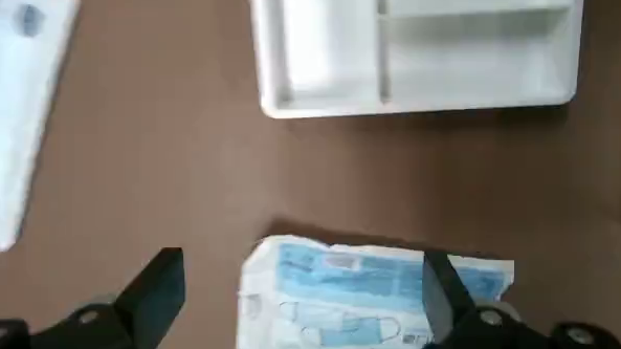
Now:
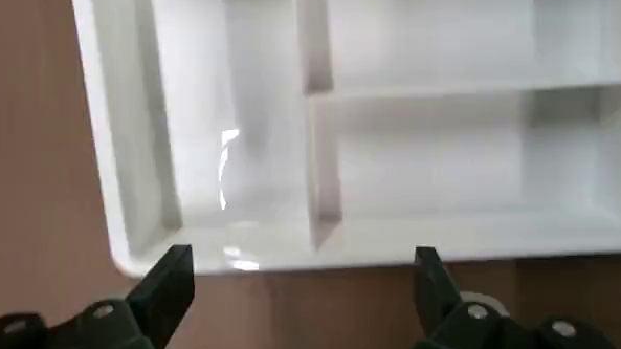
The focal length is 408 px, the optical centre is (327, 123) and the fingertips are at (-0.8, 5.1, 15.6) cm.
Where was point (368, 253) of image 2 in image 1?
[412, 105]
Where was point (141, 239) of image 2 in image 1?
[277, 101]
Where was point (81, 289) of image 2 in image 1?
[239, 132]
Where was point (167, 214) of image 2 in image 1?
[285, 93]
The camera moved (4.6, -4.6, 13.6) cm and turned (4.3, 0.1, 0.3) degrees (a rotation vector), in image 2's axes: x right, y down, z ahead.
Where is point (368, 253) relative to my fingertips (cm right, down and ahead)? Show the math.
Same point in image 1: (412, 105)
Lens distortion: small
With the camera's turn undone = (412, 105) rotated by (-4.3, -0.1, -0.3) degrees = (411, 135)
Parallax in y = 135 − 253 = -118 px
Pixels from centre = 135 − 123 = 12 px
Depth = (focal length × move down − pixels from centre × move ahead) ÷ parallax = (408 × (-4.6) − 12 × 13.6) ÷ (-118) = (-1876.8 − 163.2) ÷ (-118) = -2040 ÷ (-118) = 17.3 cm
Right of the camera = (x − centre x) × depth ÷ focal length = (368 − 327) × 17.3 ÷ 408 = 1.7 cm
Down from the camera = (y − centre y) × depth ÷ focal length = (253 − 123) × 17.3 ÷ 408 = 5.5 cm
Offset = (right, down, depth) − fingertips = (1.7, 5.5, 17.3) − (-0.8, 5.1, 15.6) = (2.5, 0.4, 1.7) cm
Would the fingertips close on that exact spot? no
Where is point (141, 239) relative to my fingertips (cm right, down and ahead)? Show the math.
Same point in image 1: (277, 101)
Lens distortion: small
With the camera's turn undone = (277, 101) rotated by (-4.3, -0.1, -0.3) degrees = (276, 132)
Parallax in x = 276 − 141 = 135 px
Pixels from centre = 276 − 327 = -51 px
Depth = (focal length × move right − pixels from centre × move ahead) ÷ parallax = (408 × 4.6 − (-51) × 13.6) ÷ 135 = (1876.8 − (-693.6)) ÷ 135 = 2570.4 ÷ 135 = 19.0 cm
Right of the camera = (x − centre x) × depth ÷ focal length = (141 − 327) × 19.0 ÷ 408 = -8.7 cm
Down from the camera = (y − centre y) × depth ÷ focal length = (239 − 123) × 19.0 ÷ 408 = 5.4 cm
Offset = (right, down, depth) − fingertips = (-8.7, 5.4, 19.0) − (-0.8, 5.1, 15.6) = (-7.9, 0.3, 3.4) cm
Would the fingertips close on that exact spot? no
